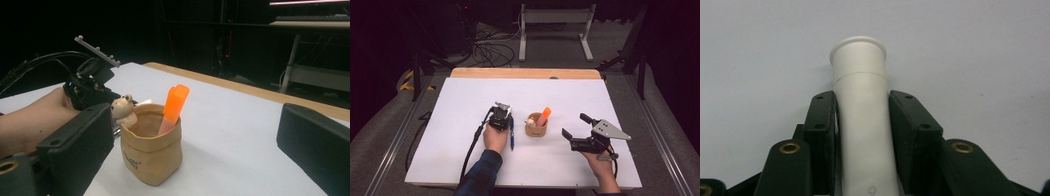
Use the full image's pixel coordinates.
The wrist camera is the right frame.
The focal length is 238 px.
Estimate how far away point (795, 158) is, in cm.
6.8
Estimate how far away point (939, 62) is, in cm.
12.7
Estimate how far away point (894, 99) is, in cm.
9.1
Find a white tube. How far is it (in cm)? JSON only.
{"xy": [867, 156], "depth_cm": 8.2}
